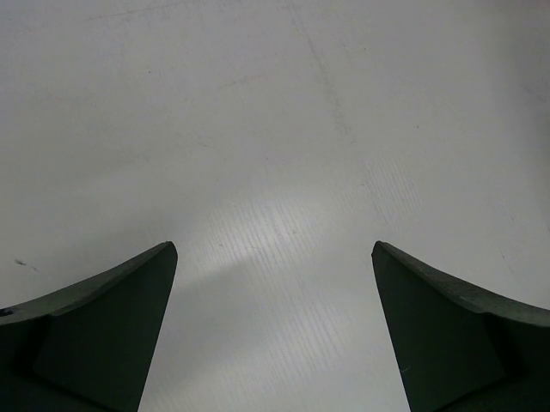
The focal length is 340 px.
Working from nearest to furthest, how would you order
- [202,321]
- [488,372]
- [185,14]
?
[488,372] → [202,321] → [185,14]

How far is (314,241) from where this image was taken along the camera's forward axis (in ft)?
1.003

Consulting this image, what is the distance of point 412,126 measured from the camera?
354 mm

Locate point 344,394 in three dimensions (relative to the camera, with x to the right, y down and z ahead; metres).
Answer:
(0.059, 0.161, 0.295)

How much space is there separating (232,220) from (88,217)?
11.2 cm

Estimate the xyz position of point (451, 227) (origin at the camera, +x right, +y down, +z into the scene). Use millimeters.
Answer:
(184, 16, 353)

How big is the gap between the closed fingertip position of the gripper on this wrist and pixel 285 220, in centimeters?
15.2

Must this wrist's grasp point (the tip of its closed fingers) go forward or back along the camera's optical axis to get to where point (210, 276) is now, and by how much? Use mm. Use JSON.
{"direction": "forward", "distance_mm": 127}

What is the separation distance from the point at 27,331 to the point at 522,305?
0.352 feet

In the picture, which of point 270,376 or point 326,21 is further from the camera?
point 326,21

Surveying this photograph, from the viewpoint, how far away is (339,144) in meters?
0.326

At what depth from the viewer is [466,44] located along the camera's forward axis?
1.282ft

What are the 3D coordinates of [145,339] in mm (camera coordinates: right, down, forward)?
(-45, 44, 116)

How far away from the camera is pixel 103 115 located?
270 mm

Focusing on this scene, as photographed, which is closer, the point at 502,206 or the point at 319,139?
the point at 319,139

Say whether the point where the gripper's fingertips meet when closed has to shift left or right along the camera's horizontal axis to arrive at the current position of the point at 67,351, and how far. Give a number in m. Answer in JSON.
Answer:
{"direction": "left", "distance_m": 0.045}

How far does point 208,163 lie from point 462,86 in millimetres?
304

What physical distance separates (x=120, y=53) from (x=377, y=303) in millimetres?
317

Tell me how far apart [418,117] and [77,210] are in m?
0.335

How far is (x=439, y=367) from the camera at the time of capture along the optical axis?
3.53 inches

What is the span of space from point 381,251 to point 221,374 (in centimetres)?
19.1

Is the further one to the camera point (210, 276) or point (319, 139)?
point (319, 139)

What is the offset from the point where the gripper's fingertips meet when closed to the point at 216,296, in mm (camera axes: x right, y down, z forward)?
(-48, 52, 126)

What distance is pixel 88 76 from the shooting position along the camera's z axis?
0.889 ft

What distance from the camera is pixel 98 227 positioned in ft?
0.847

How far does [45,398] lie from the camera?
7.0 centimetres

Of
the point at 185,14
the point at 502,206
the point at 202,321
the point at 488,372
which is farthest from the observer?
the point at 502,206
